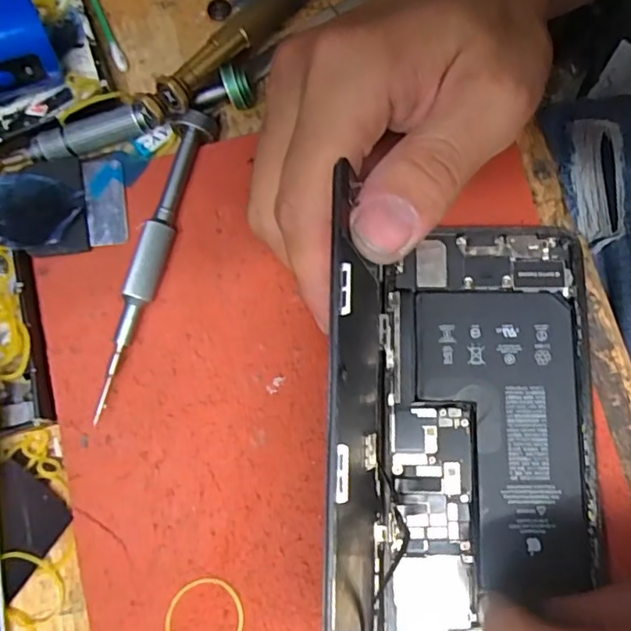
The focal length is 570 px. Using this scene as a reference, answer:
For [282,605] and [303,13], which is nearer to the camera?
[282,605]

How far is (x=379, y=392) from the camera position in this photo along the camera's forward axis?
0.703ft

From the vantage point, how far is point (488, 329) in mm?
214

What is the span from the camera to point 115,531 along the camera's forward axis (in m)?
0.220

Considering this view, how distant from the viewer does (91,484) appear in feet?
0.738

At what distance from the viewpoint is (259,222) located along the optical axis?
0.194 m

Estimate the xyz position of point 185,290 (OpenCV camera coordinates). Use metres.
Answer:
(-0.052, -0.010, 0.236)

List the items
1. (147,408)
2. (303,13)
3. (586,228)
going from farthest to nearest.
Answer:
1. (586,228)
2. (303,13)
3. (147,408)

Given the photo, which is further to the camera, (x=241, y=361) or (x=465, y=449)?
(x=241, y=361)

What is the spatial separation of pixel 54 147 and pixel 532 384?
214 millimetres

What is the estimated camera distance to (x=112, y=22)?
0.871ft

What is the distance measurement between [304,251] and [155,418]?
9.6 centimetres

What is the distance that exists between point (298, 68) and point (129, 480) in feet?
0.527

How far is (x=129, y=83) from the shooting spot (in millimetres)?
261

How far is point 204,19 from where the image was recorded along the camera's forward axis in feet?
0.861

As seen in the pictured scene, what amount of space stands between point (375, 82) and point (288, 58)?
33 mm

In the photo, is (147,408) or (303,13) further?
(303,13)

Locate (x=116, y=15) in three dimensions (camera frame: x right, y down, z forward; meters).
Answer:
(-0.089, -0.135, 0.266)

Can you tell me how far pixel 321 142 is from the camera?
0.548ft

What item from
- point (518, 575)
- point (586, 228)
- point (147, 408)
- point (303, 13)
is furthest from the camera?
point (586, 228)

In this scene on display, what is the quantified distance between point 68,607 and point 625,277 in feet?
1.201

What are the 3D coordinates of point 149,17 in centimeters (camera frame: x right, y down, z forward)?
(-7.4, -13.5, 26.6)

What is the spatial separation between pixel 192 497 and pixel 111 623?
5.2 cm
